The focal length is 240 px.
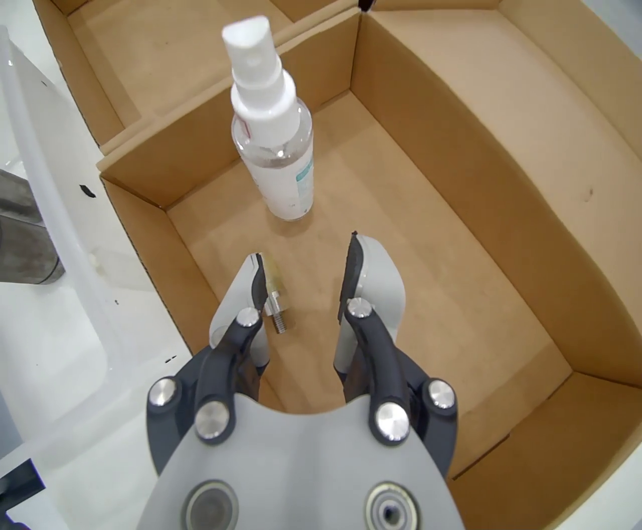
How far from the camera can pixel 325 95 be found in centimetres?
20.9

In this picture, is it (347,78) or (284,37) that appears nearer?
(284,37)

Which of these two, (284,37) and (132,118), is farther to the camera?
(132,118)

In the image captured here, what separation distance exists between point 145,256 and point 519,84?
296 millimetres

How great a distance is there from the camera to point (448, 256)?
0.636 feet

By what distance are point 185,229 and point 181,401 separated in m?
0.17

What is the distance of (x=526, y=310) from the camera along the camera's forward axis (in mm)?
184

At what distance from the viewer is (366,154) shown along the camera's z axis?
0.21 metres

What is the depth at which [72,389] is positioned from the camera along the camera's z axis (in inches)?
7.47

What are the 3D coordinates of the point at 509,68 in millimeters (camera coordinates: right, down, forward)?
(161, -151, 179)

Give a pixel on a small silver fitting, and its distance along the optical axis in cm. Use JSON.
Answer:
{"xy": [276, 307], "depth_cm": 17.9}

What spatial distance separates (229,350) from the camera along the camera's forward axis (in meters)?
0.07

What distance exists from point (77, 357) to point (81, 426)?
0.06 m

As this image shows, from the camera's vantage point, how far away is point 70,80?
0.17 metres

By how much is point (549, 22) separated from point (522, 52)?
7.0cm

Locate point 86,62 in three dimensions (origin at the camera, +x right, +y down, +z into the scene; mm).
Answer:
(-243, -203, 233)

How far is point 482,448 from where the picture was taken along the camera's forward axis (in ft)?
0.55

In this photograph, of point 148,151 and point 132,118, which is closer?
point 148,151
